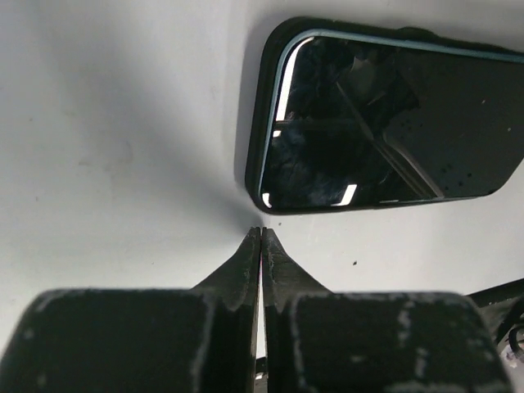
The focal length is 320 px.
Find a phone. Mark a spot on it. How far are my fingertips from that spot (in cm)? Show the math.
Where the fingertips would meet: pixel (259, 231), depth ≈ 14.9 cm
Phone: pixel (373, 118), depth ≈ 12.5 cm
Ahead = object depth − fingertip depth = 12.5 − 14.9 = -2.4 cm
Right of the fingertips ≈ 4.5 cm
Down from the fingertips ≈ -4.7 cm
Distance = √(ahead² + right² + down²) = √((-2.4)² + 4.5² + (-4.7)²) = 6.9 cm
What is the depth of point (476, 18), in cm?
13.1
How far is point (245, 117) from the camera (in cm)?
12.0
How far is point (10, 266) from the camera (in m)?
0.12
